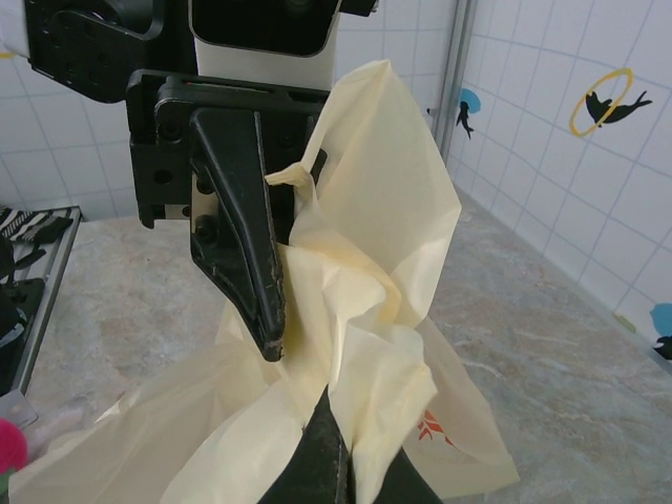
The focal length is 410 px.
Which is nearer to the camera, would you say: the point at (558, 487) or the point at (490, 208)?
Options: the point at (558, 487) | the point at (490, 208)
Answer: the point at (558, 487)
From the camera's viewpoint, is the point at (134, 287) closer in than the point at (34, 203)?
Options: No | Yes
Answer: Yes
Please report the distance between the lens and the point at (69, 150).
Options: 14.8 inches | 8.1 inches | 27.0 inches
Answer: 27.0 inches
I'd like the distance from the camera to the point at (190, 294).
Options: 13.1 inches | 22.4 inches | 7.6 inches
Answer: 22.4 inches
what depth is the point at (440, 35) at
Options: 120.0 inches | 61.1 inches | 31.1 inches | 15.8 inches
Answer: 31.1 inches
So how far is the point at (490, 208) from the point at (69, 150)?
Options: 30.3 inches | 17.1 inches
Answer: 30.3 inches
